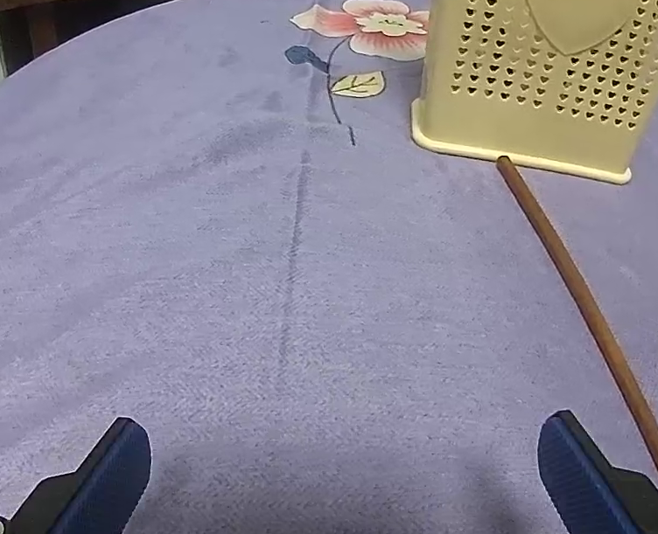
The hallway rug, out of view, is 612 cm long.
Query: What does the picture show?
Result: A gripper's two fingers reach over a purple cloth with a floral design, on which sit a thin brown stick and a pale yellow container with small holes.
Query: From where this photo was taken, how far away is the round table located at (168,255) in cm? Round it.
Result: 21
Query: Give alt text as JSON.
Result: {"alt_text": "A brown stick and a yellow perforated container on a purple cloth with a flower design, seen between two gripper fingers"}
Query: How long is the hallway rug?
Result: 612 cm
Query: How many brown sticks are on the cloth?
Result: There is one brown stick on the cloth.
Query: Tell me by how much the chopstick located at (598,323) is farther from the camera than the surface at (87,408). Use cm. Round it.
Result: 4
